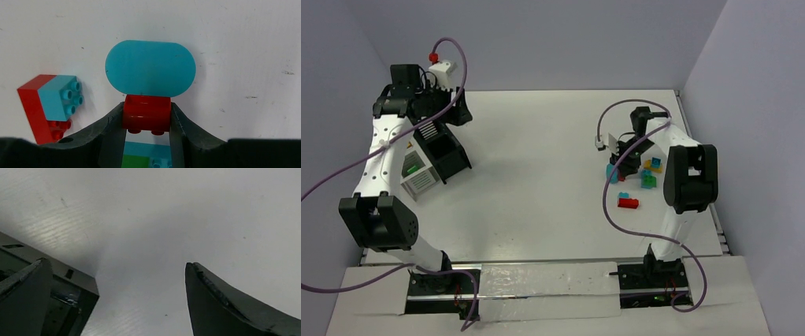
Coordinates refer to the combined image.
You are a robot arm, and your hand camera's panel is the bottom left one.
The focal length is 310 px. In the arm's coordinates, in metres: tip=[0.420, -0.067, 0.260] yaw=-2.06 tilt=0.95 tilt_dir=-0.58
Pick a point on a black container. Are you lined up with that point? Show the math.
Black container: at (67, 299)
Spot straight below the gripper: (103, 256)
Offset right in the image ≈ -0.033 m
Offset up in the image ≈ -0.034 m
Image right, in the arm's axes = (cos(yaw), sin(yaw)) = (cos(-2.06), sin(-2.06)) = (-0.470, -0.883)
Image up, in the arm's axes = (-sin(yaw), cos(yaw)) = (0.883, -0.470)
Move = offset right * image right + offset up * image up = -0.033 * (-0.470, -0.883) + (-0.034) * (0.883, -0.470) = (-0.015, 0.045) m
New position = tip + move = (0.420, -0.067) + (-0.015, 0.045) = (0.405, -0.022) m
Length of the move = sqrt((-0.015)^2 + 0.045^2) = 0.047 m
Lined up (within 0.02 m)? 0.047 >= 0.02, so no
